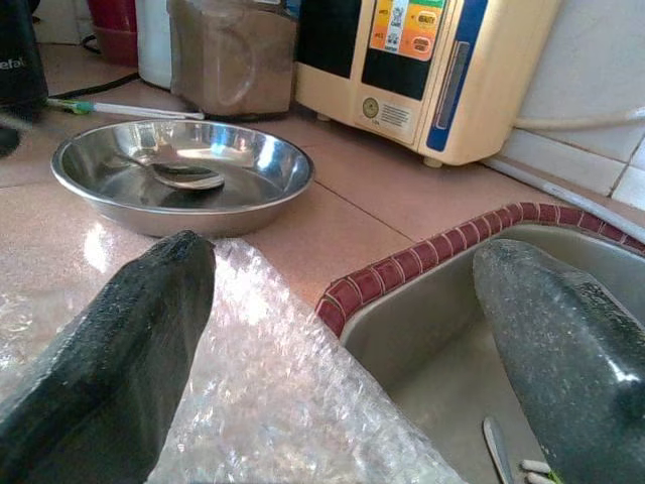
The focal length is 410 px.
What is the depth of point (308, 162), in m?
0.283
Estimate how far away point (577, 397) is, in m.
0.064
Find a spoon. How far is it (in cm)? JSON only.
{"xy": [179, 176], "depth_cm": 28.4}
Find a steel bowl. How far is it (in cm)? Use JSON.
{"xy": [265, 170], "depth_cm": 30.4}
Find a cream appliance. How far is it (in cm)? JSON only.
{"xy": [430, 75], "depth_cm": 33.8}
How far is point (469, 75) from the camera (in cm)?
31.8
